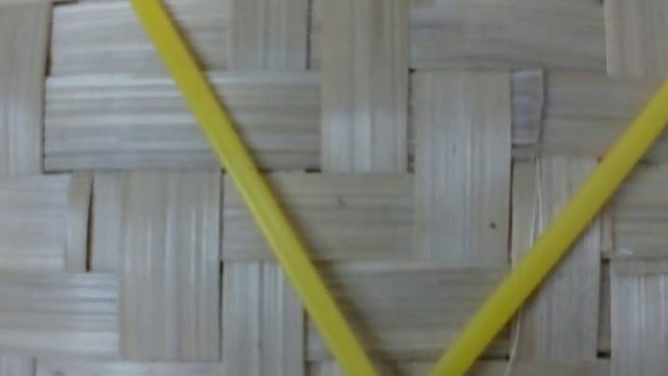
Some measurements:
Check whether the distance from the camera to point column 184, row 311 is below 20 cm. Return a boolean.
True
Estimate the distance that separates point column 633, row 9 and point column 657, row 276.
3.8 cm
Could you estimate how far point column 91, row 195 is from the camera?
12.3 cm
Point column 657, row 276: more than 9 cm from the lens or not? Return a boolean.
True
Is point column 542, row 365 in excess of 18 cm from the lens? Return a boolean.
False
Find the real distance, not the image one, between point column 469, row 176 and point column 184, row 311.
4.4 cm
I want to know how far point column 633, row 9 is from the camera.
12.1 cm
